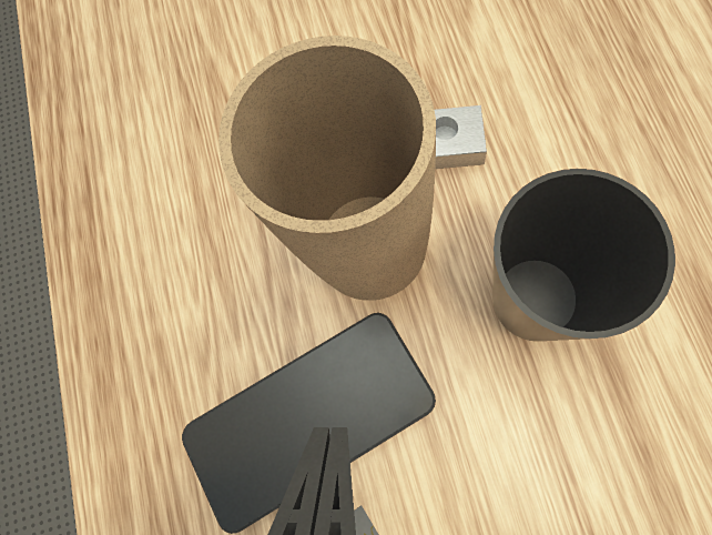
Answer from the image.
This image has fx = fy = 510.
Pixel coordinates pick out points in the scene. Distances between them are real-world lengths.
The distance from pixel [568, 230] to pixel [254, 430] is 0.226 m.
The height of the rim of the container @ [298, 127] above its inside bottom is 0.151 m.
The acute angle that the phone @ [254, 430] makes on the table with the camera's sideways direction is 29°.
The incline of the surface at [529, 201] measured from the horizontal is 84°.
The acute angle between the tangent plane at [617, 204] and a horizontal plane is 84°.
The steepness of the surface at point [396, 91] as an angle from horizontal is 90°.
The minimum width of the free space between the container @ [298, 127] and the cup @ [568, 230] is 0.033 m.
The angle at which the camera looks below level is 73°.
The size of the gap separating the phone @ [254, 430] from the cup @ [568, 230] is 0.060 m.
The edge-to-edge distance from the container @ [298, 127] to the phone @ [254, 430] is 0.009 m.
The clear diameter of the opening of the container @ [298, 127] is 0.078 m.
